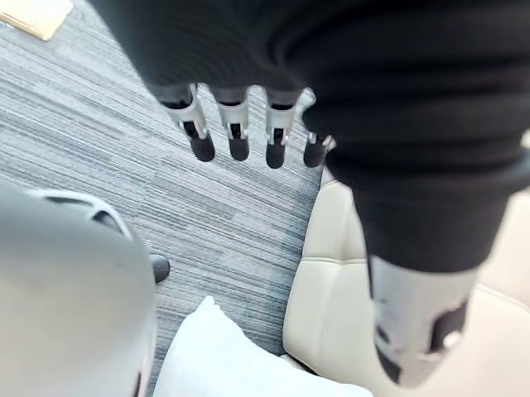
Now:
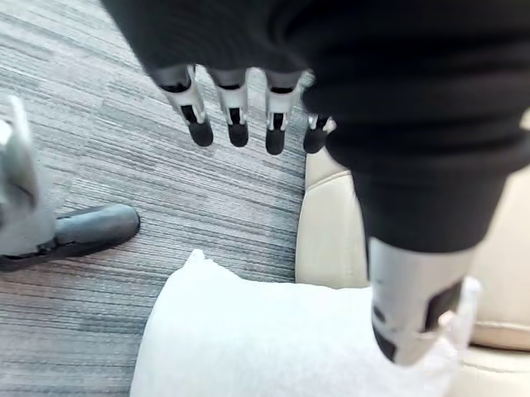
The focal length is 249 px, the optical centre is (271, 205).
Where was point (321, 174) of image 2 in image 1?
[314, 253]
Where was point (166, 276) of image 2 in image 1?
[183, 315]
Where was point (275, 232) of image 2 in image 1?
[273, 286]
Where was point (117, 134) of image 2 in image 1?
[162, 200]
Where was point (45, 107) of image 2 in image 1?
[113, 178]
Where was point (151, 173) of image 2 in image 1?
[183, 232]
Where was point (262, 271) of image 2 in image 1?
[258, 318]
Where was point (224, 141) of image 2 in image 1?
[243, 207]
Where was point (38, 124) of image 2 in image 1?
[106, 190]
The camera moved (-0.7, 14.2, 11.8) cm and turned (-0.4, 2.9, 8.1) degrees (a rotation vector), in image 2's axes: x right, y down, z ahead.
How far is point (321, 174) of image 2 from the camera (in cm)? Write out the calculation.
Match in image 1: (314, 253)
Lens distortion: small
Without the rotation = (314, 253) rotated by (0.4, -2.9, -8.1) degrees = (307, 245)
Shift in y = 245 − 174 = 71 px
Pixels from centre = 245 − 205 = 40 px
Depth = (focal length × move down − pixels from centre × move ahead) / shift = (249 × 14.2 − 40 × 11.8) / 71 = (3535.8 − 472) / 71 = 3063.8 / 71 = 43.2 cm
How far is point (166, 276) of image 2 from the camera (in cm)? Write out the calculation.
Match in image 1: (183, 315)
Lens distortion: small
Without the rotation = (183, 315) rotated by (0.4, -2.9, -8.1) degrees = (186, 327)
Shift in y = 327 − 276 = 51 px
Pixels from centre = 327 − 205 = 122 px
Depth = (focal length × move down − pixels from centre × move ahead) / shift = (249 × 14.2 − 122 × 11.8) / 51 = (3535.8 − 1439.6) / 51 = 2096.2 / 51 = 41.1 cm
